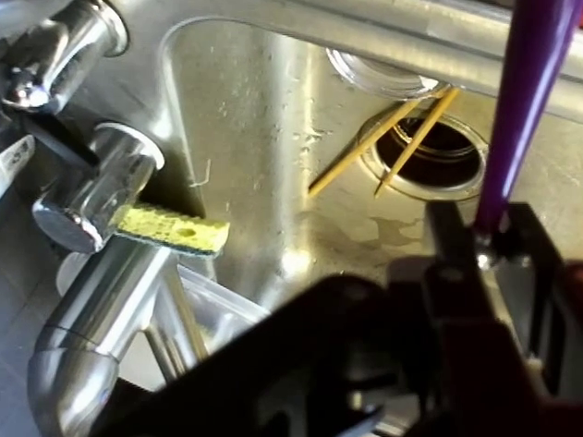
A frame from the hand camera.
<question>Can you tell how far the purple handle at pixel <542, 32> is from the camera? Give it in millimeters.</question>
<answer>Depth: 128 mm.</answer>
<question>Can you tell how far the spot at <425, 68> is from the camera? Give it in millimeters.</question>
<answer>Depth: 275 mm.</answer>
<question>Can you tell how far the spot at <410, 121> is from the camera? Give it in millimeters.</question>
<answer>Depth: 525 mm.</answer>
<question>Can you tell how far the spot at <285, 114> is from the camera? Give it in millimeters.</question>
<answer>Depth: 537 mm.</answer>
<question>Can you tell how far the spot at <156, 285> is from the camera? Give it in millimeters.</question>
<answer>Depth: 494 mm.</answer>
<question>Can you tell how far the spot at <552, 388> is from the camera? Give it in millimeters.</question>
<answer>Depth: 129 mm.</answer>
